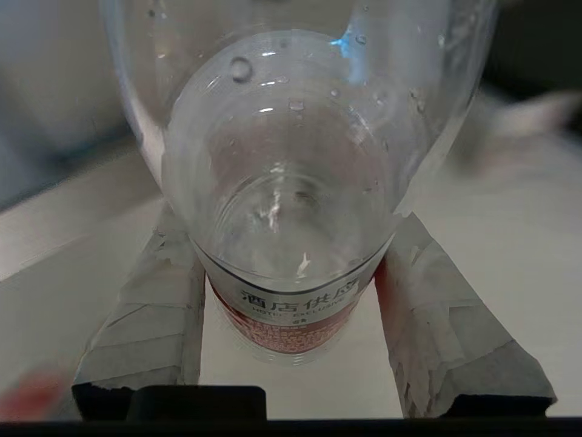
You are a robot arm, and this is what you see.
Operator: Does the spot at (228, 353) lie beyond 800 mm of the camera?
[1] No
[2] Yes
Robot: 1
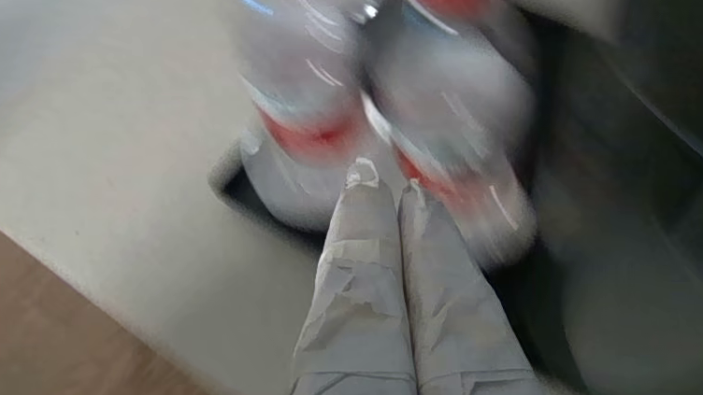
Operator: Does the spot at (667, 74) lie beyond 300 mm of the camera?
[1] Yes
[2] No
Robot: 1
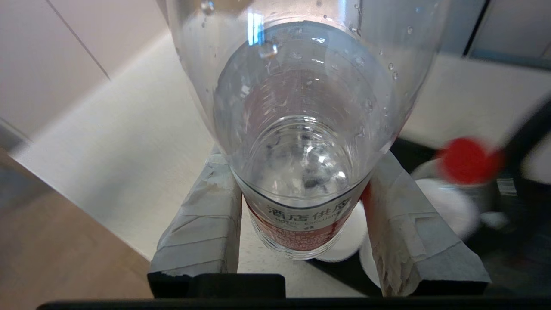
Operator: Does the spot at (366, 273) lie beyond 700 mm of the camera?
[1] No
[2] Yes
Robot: 1
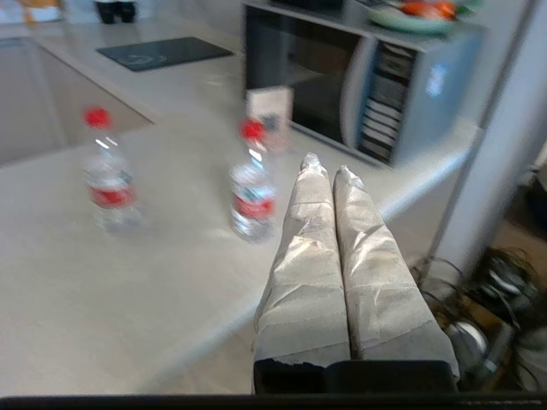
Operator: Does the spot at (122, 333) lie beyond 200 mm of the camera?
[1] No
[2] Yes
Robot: 2
